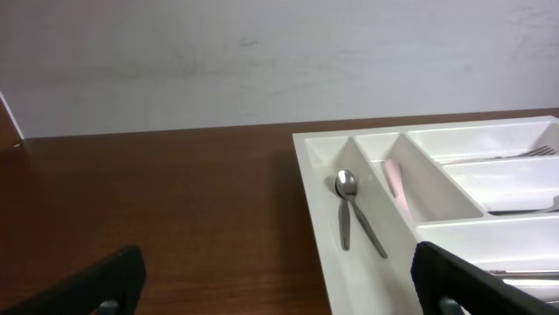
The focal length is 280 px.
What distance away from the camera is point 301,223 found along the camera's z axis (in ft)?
1.151

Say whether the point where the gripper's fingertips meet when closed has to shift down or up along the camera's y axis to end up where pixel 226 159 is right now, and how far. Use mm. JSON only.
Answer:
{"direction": "up", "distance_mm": 31}

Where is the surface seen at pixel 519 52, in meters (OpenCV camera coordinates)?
(0.486, -0.214, 0.571)

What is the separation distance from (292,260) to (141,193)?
0.838 feet

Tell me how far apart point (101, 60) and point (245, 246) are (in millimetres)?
476

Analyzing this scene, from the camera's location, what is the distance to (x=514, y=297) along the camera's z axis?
0.059 metres

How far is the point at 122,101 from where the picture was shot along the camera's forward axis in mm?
585

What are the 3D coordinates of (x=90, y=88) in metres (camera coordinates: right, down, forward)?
(-0.384, -0.140, 0.569)

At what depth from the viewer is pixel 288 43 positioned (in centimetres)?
54.9

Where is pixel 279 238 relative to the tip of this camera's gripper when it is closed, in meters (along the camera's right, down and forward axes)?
(0.000, 0.060, 0.236)

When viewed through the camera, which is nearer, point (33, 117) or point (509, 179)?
point (509, 179)

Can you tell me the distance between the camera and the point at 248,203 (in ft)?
1.281

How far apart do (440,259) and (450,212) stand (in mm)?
285

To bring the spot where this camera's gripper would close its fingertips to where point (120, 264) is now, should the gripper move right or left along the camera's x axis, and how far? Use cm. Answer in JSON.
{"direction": "left", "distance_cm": 4.6}

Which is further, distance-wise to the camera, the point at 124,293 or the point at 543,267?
the point at 543,267

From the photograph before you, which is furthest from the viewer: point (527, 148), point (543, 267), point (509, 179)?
point (527, 148)

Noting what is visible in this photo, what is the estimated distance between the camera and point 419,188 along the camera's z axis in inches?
14.98

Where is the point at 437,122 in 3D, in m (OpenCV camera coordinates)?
(0.332, -0.075, 0.598)

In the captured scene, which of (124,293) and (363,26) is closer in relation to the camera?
(124,293)

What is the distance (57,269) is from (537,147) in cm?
69.1

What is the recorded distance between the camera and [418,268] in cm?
9.2

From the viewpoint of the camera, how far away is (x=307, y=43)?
55.0 centimetres

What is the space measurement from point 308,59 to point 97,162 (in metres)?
0.443

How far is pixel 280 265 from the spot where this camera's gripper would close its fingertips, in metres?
0.218

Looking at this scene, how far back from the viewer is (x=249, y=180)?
43.7 cm

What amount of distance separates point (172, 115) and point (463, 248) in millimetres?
556

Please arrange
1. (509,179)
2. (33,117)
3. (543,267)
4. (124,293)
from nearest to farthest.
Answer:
(124,293) → (543,267) → (509,179) → (33,117)
